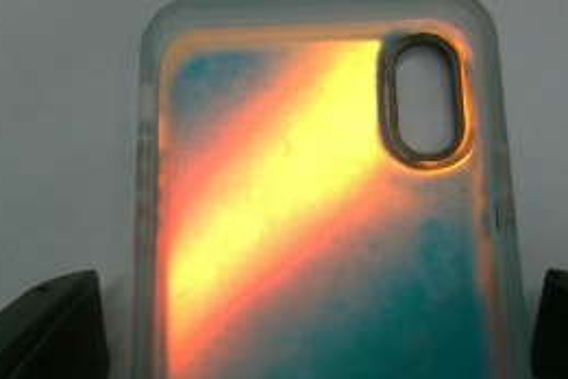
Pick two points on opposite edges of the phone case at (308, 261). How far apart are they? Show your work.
Actual span ≈ 9.0 cm
Edge pixels: (136, 261), (519, 261)
Span in the image = 519 - 136 = 383 px
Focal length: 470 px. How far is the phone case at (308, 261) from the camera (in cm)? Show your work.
Distance = focal length × actual span / span in the image = 470 × 9.0 / 383 = 11.0 cm
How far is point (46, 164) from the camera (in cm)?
11.0
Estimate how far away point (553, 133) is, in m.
0.112
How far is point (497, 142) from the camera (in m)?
0.113
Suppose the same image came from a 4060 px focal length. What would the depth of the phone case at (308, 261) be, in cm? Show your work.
Distance = focal length × actual span / span in the image = 4060 × 9.0 / 383 = 95.4 cm
